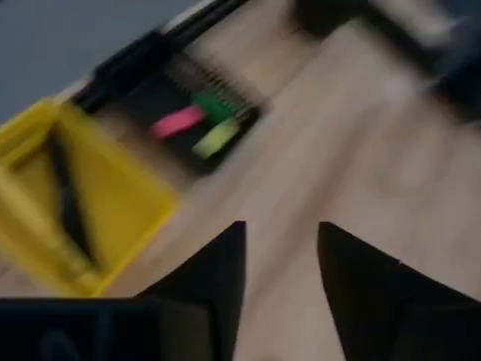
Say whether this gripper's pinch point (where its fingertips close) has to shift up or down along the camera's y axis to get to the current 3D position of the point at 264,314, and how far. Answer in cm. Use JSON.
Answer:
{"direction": "down", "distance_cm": 11.3}

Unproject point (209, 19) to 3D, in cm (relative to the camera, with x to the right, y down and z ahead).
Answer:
(-3.9, -20.3, 41.3)

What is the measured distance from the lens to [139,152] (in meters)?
0.34

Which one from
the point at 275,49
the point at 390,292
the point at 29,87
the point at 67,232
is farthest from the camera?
the point at 275,49

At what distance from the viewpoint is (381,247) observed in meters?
0.39

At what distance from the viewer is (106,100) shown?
13.40 inches

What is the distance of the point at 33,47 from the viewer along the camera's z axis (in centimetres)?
35.1

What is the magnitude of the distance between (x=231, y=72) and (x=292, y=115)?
0.310 ft

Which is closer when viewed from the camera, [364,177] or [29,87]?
[29,87]

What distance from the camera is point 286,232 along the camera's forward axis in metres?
0.36

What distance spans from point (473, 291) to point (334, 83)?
1.099ft

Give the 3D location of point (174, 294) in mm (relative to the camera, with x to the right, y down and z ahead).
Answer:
(-12, 21, 61)

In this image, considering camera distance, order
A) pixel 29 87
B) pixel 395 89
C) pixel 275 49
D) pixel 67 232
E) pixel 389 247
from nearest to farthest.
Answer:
pixel 67 232 → pixel 29 87 → pixel 389 247 → pixel 275 49 → pixel 395 89

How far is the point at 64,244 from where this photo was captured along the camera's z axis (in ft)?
0.88

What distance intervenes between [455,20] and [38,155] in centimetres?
72.6

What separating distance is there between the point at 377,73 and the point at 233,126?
0.28m

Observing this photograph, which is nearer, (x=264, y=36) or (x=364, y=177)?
(x=364, y=177)

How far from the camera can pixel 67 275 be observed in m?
0.27

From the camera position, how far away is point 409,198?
426 mm

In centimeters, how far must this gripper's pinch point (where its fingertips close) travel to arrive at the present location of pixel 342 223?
29.5

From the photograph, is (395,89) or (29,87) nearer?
(29,87)

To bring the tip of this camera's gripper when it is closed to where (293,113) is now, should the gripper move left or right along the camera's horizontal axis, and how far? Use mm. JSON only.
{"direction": "right", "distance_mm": 52}

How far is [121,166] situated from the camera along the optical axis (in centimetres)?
30.3

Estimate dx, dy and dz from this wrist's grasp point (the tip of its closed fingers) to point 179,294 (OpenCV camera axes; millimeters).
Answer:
(-27, 1, -48)

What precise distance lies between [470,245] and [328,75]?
1.016 ft

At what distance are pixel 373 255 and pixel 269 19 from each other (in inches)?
18.08

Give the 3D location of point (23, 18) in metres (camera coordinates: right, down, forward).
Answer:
(-0.233, -0.174, 0.361)
